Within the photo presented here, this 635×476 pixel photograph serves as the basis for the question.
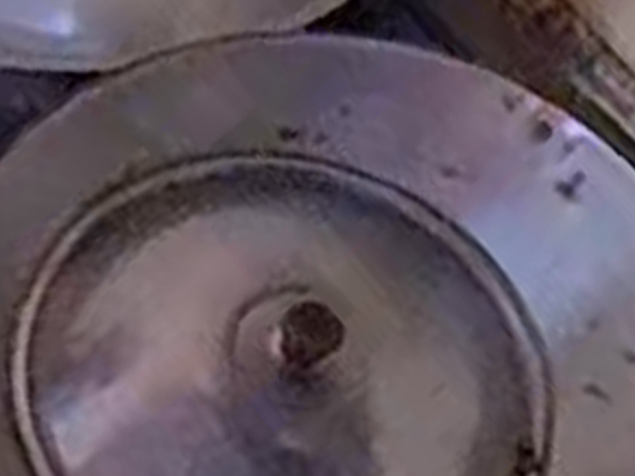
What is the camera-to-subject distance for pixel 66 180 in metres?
0.87

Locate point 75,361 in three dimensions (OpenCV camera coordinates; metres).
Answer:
(-0.121, 0.062, 0.831)

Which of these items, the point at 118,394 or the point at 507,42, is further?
the point at 507,42

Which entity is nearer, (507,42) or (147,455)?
(147,455)

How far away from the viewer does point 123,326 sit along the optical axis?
2.743 ft

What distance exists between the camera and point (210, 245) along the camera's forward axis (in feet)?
2.85

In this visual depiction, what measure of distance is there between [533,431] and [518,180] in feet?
0.46

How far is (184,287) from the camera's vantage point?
85.0cm

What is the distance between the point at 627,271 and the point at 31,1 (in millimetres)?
422

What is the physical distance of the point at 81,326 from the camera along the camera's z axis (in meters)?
0.83

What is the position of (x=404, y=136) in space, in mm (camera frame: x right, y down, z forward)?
(48, -56, 898)

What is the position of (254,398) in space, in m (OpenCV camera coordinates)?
(-0.032, 0.081, 0.827)

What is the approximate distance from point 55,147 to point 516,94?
24.8 centimetres

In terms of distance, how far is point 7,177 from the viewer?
2.797 feet

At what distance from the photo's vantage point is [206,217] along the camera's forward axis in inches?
34.67

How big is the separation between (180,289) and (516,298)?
178 millimetres

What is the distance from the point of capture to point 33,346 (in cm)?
82.3

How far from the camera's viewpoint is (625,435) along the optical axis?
2.636 feet

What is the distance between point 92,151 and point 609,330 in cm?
28.7

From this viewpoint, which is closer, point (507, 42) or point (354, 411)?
point (354, 411)

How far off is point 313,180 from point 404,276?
0.07 metres
